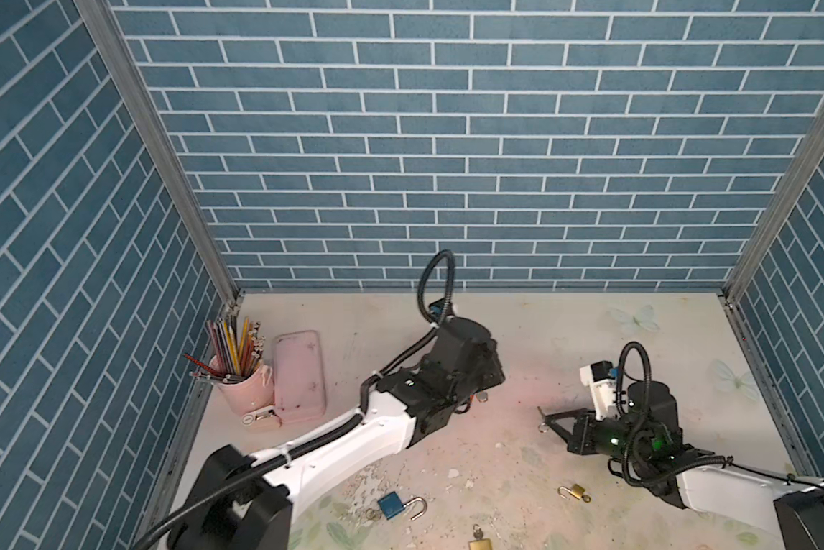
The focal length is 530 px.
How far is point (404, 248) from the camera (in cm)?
117.3
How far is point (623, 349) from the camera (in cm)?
77.5
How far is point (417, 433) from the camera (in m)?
0.618
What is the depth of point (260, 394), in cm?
98.1
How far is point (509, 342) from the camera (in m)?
1.151
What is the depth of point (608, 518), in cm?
90.3
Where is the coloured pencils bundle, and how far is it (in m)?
(235, 351), 0.971 m
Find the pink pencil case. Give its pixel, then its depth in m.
(297, 354), 1.100 m
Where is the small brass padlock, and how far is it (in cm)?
(575, 490), 92.6 cm
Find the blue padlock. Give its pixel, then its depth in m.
(391, 505), 0.894 m
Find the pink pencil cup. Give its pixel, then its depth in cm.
(254, 392), 98.5 cm
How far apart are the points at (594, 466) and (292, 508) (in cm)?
64.4
